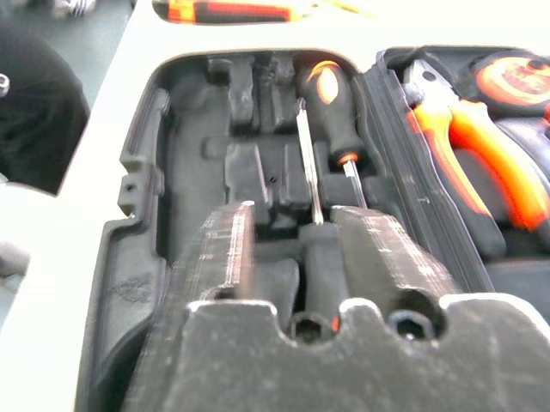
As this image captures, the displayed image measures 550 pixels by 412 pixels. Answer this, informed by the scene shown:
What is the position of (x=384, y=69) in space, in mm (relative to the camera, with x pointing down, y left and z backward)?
(-82, -70, -206)

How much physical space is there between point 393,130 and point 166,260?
12.9 cm

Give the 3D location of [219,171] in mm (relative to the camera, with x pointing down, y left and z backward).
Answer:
(-18, 29, -191)

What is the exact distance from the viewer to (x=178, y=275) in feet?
0.189

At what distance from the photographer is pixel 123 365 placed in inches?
4.71

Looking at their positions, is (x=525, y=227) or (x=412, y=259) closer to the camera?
(x=412, y=259)

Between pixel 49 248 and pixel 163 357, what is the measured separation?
0.158m

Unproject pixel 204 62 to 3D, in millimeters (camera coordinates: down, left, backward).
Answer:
(-95, 44, -226)

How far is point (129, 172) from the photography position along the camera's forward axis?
16.8 centimetres

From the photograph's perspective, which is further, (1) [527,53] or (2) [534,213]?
(1) [527,53]

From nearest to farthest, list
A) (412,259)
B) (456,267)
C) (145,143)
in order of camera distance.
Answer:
(412,259)
(456,267)
(145,143)

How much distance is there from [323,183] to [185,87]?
137 millimetres

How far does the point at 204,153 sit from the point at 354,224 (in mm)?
138

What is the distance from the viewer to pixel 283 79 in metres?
0.220

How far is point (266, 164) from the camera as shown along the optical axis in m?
0.188

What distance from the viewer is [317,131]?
195 mm

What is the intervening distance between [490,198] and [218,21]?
0.245 m

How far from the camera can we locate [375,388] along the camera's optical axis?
1.35 inches

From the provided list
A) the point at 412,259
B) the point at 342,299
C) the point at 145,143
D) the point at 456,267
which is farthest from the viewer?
the point at 145,143

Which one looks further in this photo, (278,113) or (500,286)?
(278,113)

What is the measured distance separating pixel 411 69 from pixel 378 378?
0.223 m

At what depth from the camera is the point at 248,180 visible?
13.2 centimetres

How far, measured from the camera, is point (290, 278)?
95mm
